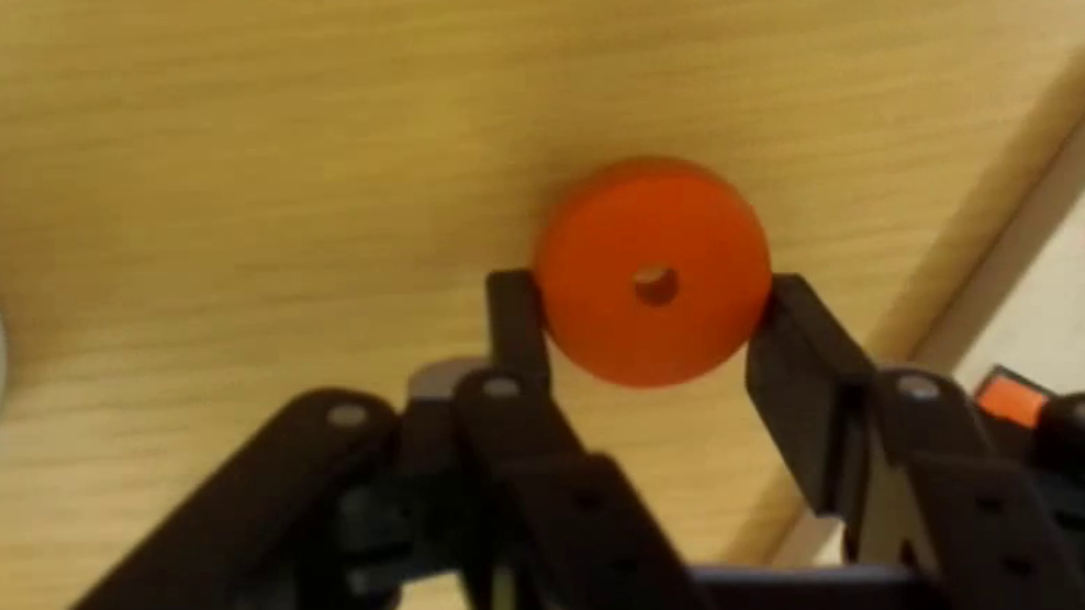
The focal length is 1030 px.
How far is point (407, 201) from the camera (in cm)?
18.1
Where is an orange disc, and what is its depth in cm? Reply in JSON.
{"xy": [655, 247], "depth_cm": 16.3}
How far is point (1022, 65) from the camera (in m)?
0.176
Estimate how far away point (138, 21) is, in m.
0.169
